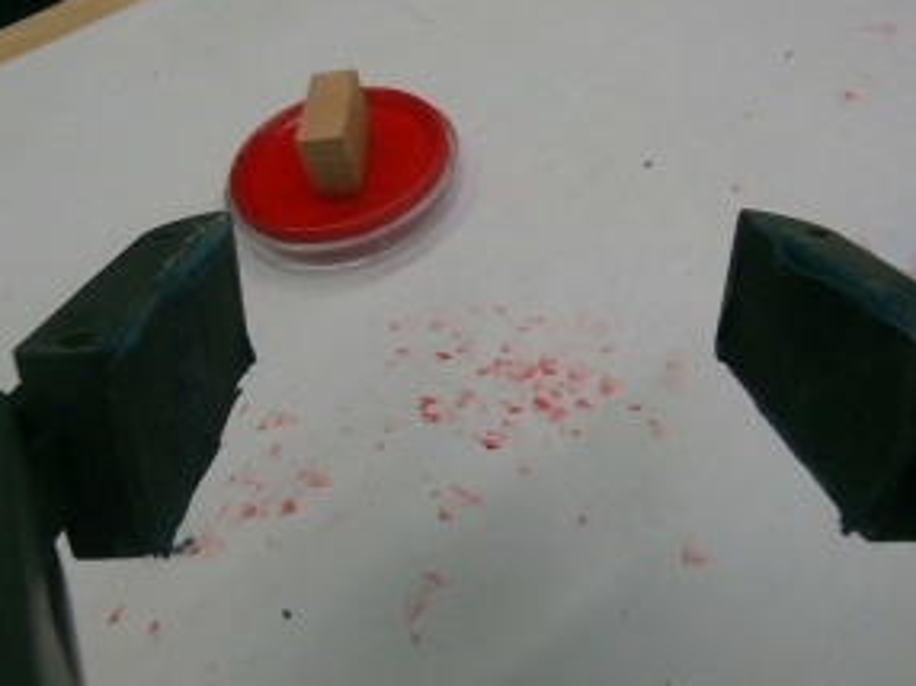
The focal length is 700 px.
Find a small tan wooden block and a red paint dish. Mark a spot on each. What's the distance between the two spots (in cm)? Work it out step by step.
Small tan wooden block: pixel (331, 126), depth ≈ 20.6 cm
Red paint dish: pixel (309, 229), depth ≈ 21.2 cm
Difference in the image plane ≈ 3.1 cm
Depth difference = 21.2 - 20.6 = 0.6 cm
Straight-line distance = √(difference in the image plane² + depth difference²) = √(3.1² + 0.6²) = 3.2 cm
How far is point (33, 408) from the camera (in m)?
0.07
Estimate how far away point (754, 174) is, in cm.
21.8
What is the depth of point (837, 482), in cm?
8.6
